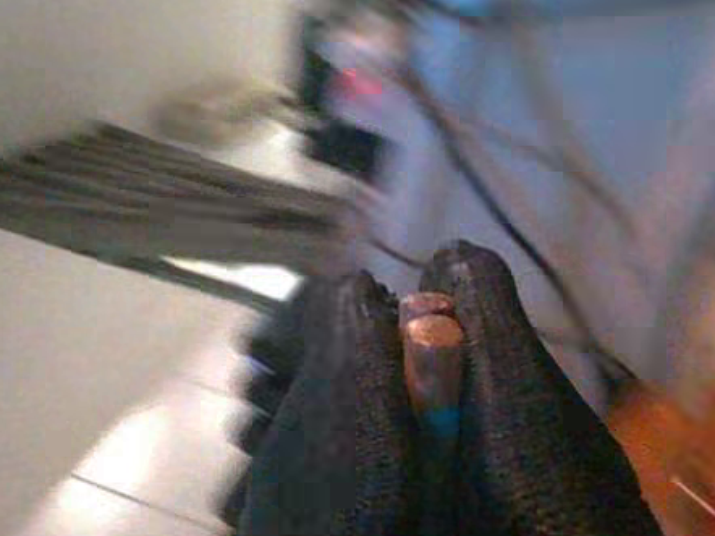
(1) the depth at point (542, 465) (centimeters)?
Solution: I'd say 6.1 centimeters.
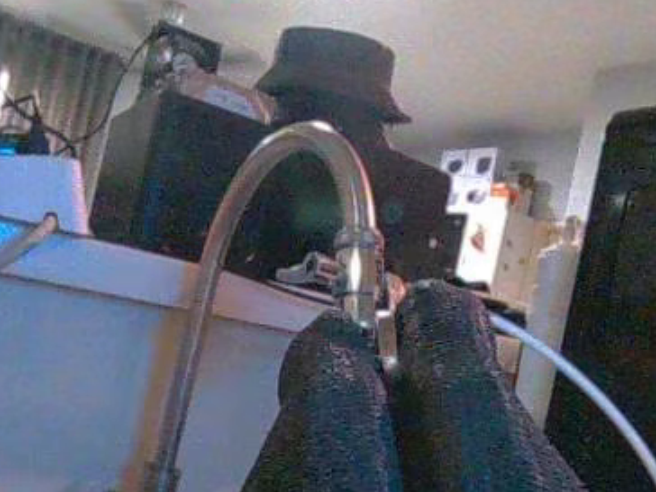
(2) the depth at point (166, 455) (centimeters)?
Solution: I'd say 49.4 centimeters.
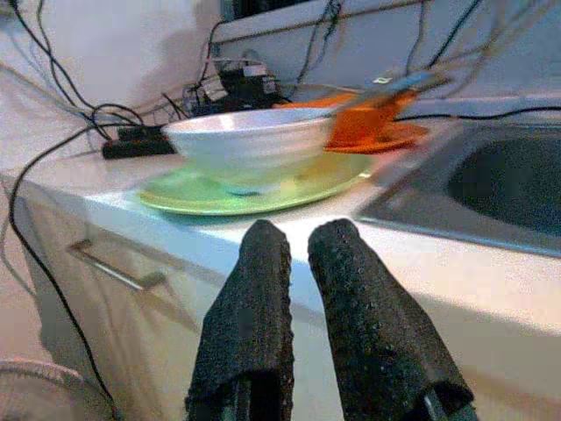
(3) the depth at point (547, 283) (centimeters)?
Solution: I'd say 16.7 centimeters.
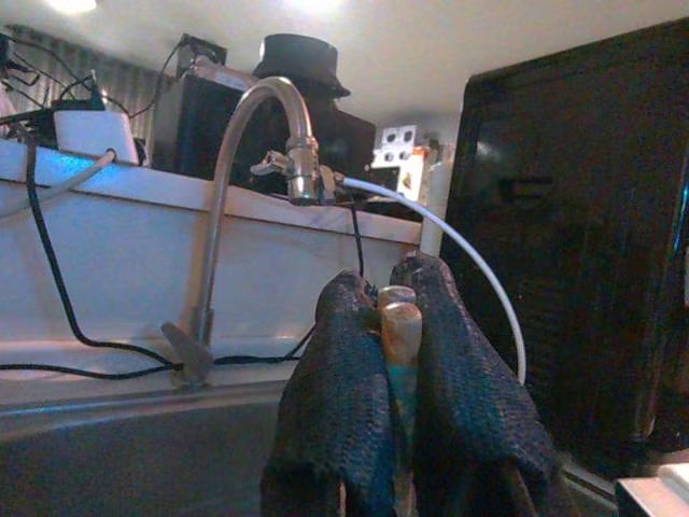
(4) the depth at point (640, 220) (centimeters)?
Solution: I'd say 41.3 centimeters.
